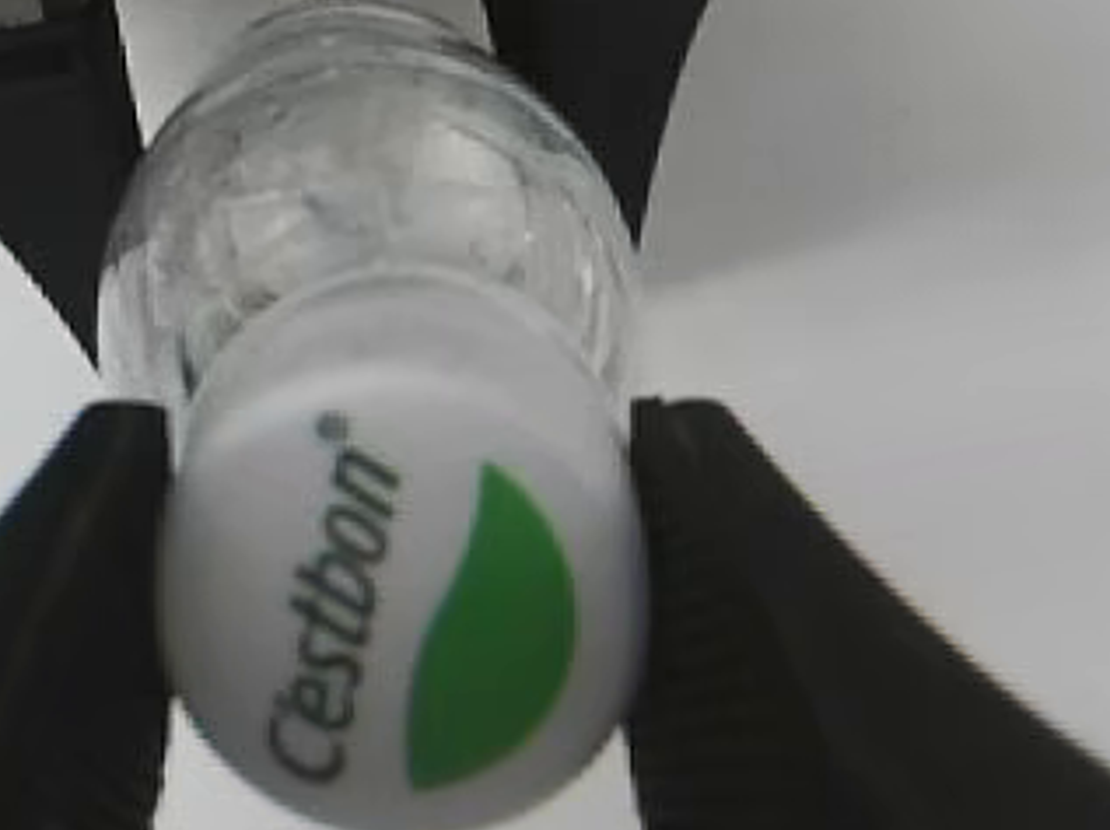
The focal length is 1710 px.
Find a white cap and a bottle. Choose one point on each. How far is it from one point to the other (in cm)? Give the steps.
White cap: pixel (400, 576), depth ~ 9.8 cm
Bottle: pixel (456, 485), depth ~ 9.8 cm
Offset across the image ~ 0.6 cm
Depth offset = 9.8 - 9.8 = 0.0 cm
Total distance = sqrt(offset across the image**2 + depth offset**2) = sqrt(0.6**2 + 0.0**2) = 0.6 cm
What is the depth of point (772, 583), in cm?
9.2
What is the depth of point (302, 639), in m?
0.099
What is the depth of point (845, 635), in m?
0.087
